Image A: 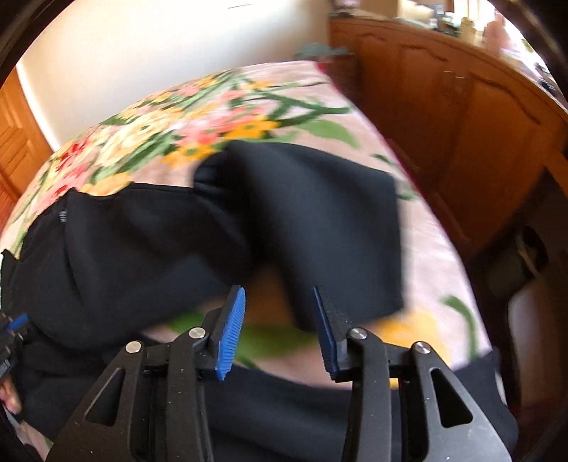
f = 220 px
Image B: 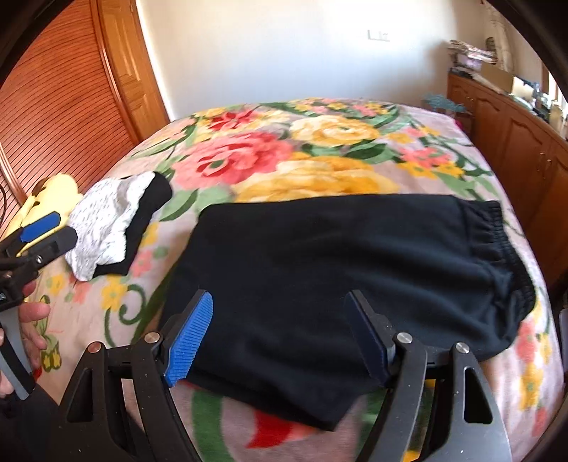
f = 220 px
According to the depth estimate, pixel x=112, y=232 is 360 millimeters from the camera.
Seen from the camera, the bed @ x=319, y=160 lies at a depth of 501 millimeters.
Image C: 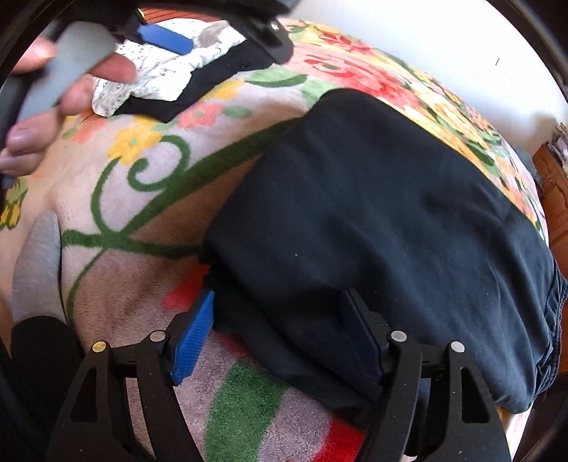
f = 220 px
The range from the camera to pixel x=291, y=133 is 147 millimeters.
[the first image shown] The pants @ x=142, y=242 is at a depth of 212 millimeters.
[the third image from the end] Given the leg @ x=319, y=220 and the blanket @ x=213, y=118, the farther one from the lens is the blanket.
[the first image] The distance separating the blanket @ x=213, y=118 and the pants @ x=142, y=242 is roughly 327 millimeters.
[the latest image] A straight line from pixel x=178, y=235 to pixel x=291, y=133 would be 115 millimeters long.
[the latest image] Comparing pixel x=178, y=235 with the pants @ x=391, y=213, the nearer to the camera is the pants @ x=391, y=213.
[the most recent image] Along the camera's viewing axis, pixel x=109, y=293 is 129 millimeters out.
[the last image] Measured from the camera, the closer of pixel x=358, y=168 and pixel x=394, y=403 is pixel x=394, y=403.
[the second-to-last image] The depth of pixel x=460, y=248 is 237 millimeters.
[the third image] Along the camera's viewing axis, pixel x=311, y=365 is 107 millimeters out.
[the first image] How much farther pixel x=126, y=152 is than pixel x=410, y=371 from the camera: 344 millimeters.
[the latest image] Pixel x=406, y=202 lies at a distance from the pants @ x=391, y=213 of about 23 millimeters.
